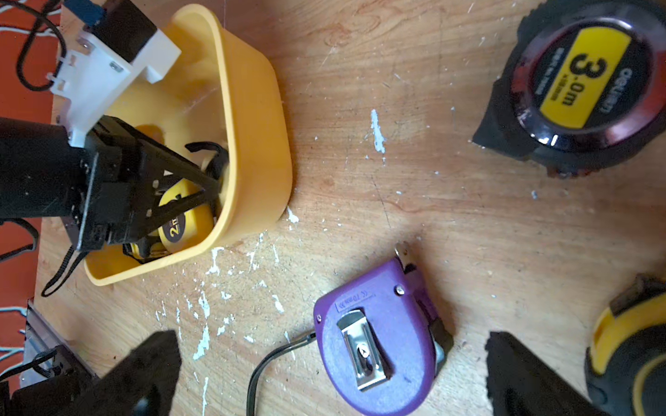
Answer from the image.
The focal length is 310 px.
depth of the storage box near 257,132
Answer: 20.3 centimetres
Find the distance between the tape measure near 195,227 and the camera.
Answer: 27.0 centimetres
So which is further, point 277,371 or point 523,304?
Answer: point 277,371
